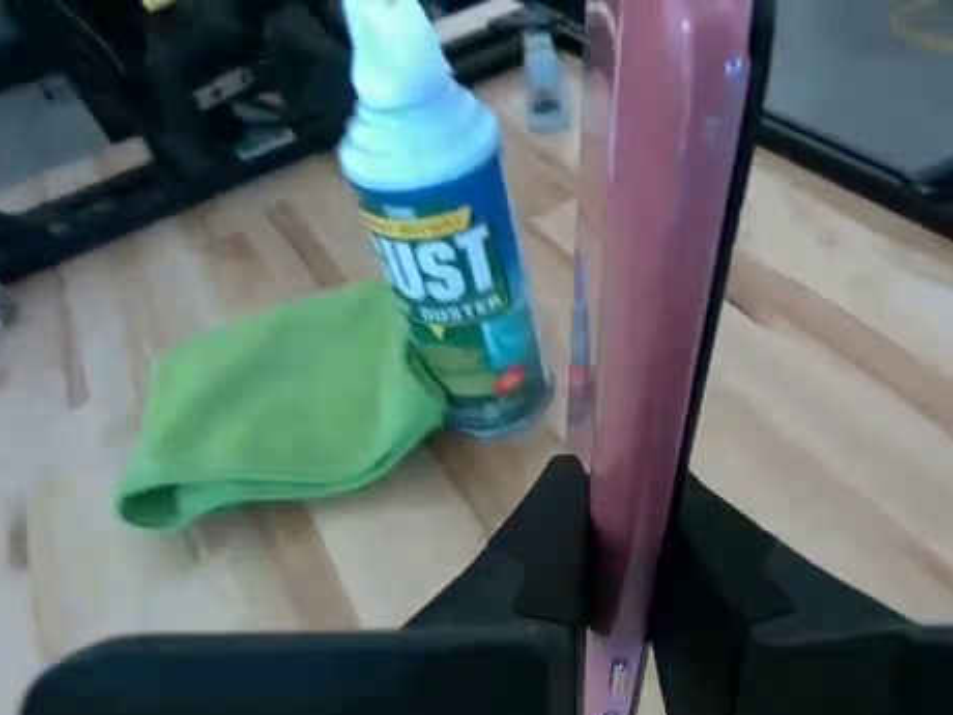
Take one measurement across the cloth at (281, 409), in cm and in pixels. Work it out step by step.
True size: about 15.8 cm
Opposite edges: (134, 459), (417, 365)
Size in the image = sqrt((417 - 134)^2 + (459 - 365)^2) = 298 px
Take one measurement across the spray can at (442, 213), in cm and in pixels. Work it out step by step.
True size: about 5.7 cm
Opposite edges: (370, 228), (508, 200)
Size in the image = sqrt((508 - 370)^2 + (228 - 200)^2) = 141 px
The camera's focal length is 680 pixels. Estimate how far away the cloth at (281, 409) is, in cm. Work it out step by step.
Depth = focal length * true size / size in the image = 680 * 15.8 / 298 = 36.1 cm
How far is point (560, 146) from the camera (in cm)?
56.7
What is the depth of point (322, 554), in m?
0.330
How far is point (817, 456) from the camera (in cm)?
33.0
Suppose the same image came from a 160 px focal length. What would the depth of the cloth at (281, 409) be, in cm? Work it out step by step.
Depth = focal length * true size / size in the image = 160 * 15.8 / 298 = 8.5 cm
